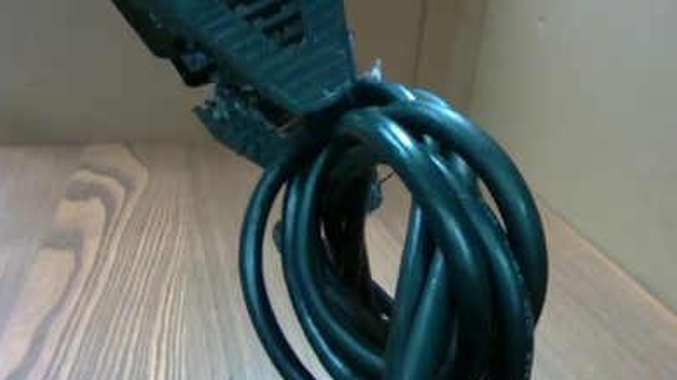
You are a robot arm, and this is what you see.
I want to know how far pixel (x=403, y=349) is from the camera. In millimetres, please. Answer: 81 millimeters.
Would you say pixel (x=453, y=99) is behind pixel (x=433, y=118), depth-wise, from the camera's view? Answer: Yes.
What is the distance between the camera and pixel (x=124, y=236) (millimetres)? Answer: 666 millimeters.
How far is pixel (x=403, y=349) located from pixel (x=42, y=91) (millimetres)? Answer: 943 millimeters.
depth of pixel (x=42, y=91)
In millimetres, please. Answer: 893 millimeters.
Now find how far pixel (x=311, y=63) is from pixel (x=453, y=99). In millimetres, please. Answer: 933 millimeters.
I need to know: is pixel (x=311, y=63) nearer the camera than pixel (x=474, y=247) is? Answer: No.
